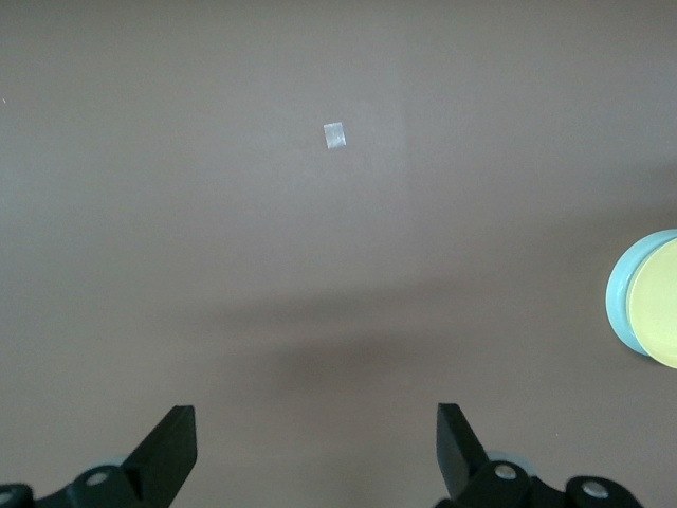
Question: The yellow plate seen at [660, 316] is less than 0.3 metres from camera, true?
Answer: no

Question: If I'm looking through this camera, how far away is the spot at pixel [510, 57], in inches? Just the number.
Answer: 20.5

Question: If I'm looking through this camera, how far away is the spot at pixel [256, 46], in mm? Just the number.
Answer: 515

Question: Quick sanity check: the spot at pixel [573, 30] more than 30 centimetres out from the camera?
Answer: yes

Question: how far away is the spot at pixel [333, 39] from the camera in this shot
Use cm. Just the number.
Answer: 51.5

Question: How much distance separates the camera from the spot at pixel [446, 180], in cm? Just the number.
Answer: 53.9

